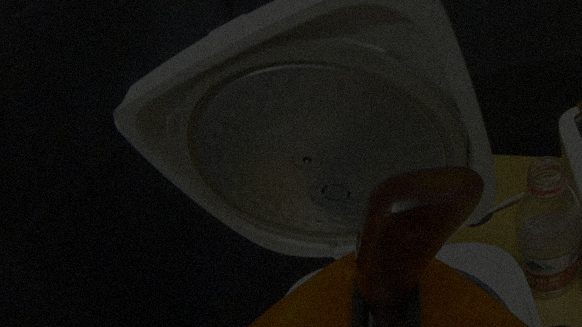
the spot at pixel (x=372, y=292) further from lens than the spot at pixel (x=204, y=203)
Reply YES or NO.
NO
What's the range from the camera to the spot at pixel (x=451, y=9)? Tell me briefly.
About 411 mm.
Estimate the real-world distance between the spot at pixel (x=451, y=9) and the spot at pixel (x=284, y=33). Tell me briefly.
Somewhere around 397 mm.
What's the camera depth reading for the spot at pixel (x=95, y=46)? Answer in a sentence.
That's 660 mm.
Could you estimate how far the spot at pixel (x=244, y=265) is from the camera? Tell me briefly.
About 988 mm from the camera.
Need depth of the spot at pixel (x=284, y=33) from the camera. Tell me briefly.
About 153 mm from the camera.
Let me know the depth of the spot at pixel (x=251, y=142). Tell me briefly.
213 mm from the camera.
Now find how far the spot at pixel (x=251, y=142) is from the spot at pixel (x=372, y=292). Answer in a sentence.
The distance is about 135 mm.
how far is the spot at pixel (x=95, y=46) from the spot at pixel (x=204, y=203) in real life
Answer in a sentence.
My estimate is 650 mm.
